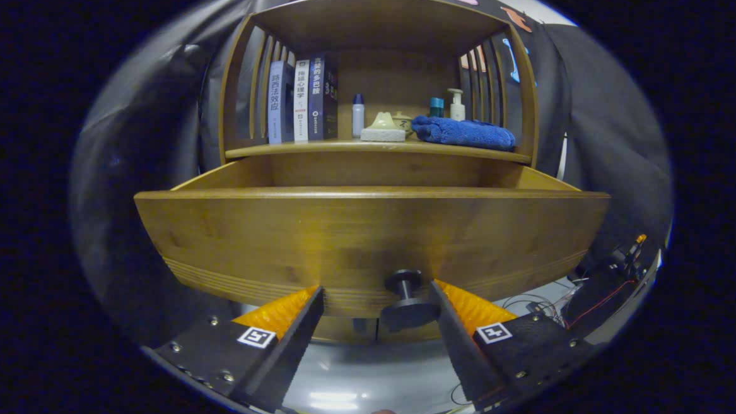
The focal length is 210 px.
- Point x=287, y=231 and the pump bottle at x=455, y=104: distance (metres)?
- ~0.583 metres
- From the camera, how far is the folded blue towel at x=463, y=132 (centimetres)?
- ~30.3 centimetres
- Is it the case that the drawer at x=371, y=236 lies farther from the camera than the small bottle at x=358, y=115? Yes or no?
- No
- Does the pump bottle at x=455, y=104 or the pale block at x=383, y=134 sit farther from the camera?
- The pump bottle
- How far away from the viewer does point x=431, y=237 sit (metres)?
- ~0.125 metres
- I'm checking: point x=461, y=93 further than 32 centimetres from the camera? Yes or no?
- Yes
